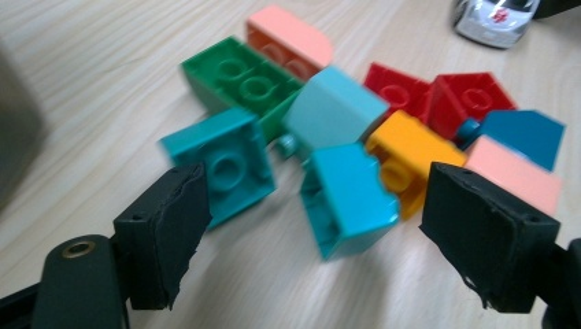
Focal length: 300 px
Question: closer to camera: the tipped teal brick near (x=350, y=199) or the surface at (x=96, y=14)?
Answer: the tipped teal brick near (x=350, y=199)

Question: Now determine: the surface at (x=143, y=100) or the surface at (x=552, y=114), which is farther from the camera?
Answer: the surface at (x=552, y=114)

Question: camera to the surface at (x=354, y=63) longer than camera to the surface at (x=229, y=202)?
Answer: yes

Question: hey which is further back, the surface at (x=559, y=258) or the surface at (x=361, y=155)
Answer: the surface at (x=361, y=155)

